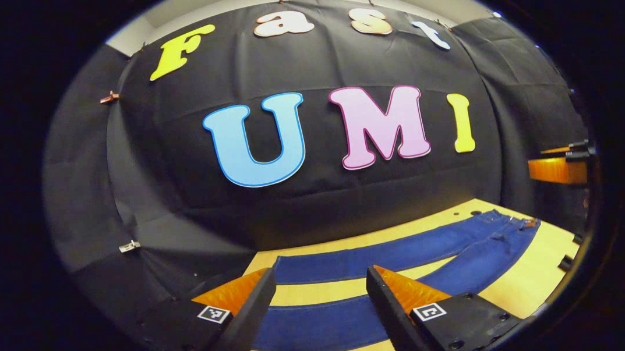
Question: Is the tabletop @ [320, 292] in excess of 30 in from the lens? (yes/no)
Answer: No.

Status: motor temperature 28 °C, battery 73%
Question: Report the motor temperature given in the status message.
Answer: 28 °C

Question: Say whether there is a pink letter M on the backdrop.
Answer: Yes, there is.

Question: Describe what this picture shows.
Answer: A fisheye view shows a gripper with orange fingers in front of blue jeans laid on a pale wooden surface, with colorful letters reading "Fast UMI" on a black cloth backdrop.

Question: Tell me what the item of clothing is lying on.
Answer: The blue jeans are lying on a pale yellow wooden surface.

